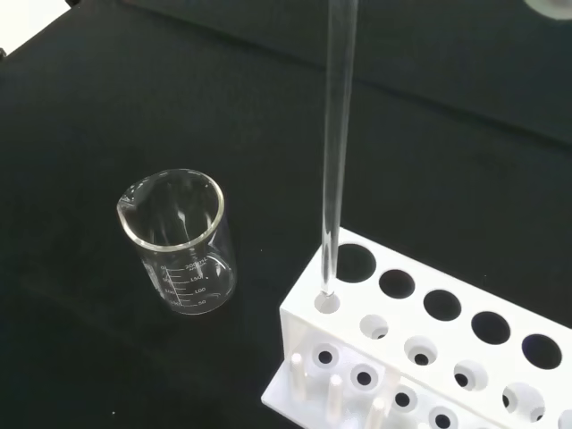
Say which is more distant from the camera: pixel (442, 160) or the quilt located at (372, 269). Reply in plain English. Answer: I don't see any quilt in this image.
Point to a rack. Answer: (429, 357)
